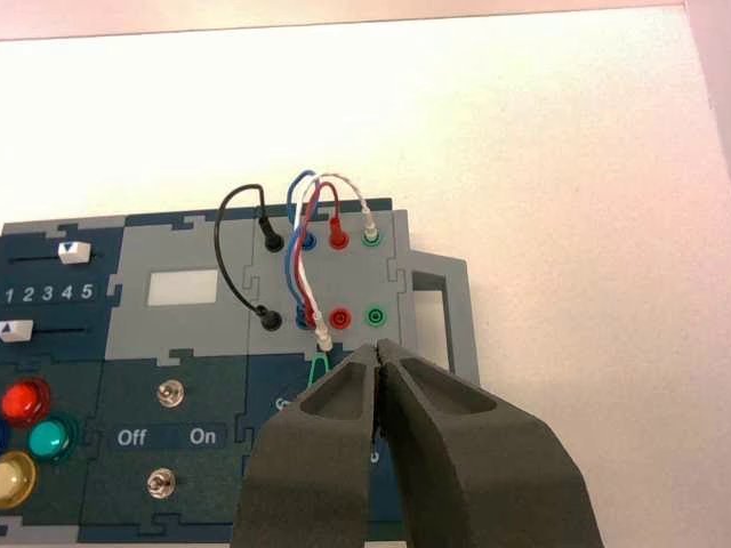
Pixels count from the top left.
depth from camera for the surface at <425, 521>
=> 99 millimeters
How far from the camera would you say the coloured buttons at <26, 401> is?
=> 297 millimeters
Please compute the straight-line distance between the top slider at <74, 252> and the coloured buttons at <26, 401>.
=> 102 millimeters
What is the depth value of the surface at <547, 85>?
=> 478 millimeters
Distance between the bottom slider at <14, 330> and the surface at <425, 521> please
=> 331 millimeters
